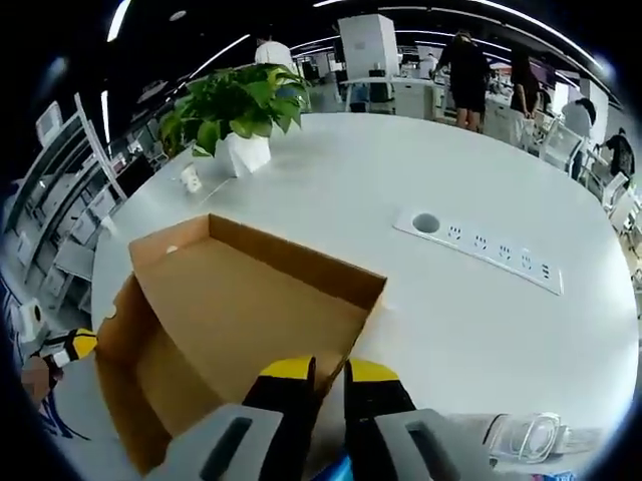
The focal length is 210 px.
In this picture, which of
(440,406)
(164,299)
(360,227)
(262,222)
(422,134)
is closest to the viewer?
(440,406)

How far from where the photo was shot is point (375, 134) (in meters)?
0.54

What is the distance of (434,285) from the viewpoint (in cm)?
22.5

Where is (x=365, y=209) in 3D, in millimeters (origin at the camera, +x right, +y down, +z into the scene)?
(58, -76, 326)

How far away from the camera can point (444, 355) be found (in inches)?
6.86

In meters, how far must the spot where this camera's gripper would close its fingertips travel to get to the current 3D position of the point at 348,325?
0.06

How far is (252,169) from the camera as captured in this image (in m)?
0.49

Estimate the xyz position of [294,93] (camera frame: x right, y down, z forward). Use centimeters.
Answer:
(-7.7, -36.5, 36.2)

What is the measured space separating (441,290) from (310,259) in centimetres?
15.4

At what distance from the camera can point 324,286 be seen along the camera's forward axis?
0.724 feet

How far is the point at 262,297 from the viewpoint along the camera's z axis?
0.21 metres

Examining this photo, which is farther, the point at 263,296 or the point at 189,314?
the point at 263,296

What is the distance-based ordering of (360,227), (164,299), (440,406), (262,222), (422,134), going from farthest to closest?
(422,134) → (262,222) → (360,227) → (164,299) → (440,406)

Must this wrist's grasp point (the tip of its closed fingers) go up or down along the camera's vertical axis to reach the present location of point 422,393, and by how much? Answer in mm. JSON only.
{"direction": "down", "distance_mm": 73}

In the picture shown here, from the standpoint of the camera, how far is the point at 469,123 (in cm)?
164.0

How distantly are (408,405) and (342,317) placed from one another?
13.5 cm

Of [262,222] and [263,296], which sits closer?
[263,296]

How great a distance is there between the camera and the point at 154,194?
666mm

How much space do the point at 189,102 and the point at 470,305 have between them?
1.823ft

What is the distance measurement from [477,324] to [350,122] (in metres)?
0.74

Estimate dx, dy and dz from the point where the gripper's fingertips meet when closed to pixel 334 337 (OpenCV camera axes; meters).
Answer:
(-0.007, 0.012, 0.044)

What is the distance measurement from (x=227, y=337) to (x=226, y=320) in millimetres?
21

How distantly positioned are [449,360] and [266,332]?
179 mm

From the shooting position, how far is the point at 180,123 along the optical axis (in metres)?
0.33

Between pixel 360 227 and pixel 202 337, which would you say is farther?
pixel 360 227

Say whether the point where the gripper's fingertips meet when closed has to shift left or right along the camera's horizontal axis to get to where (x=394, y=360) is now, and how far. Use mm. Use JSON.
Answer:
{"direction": "right", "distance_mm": 53}

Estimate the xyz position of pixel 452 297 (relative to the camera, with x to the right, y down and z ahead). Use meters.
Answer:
(0.142, 0.045, 0.211)
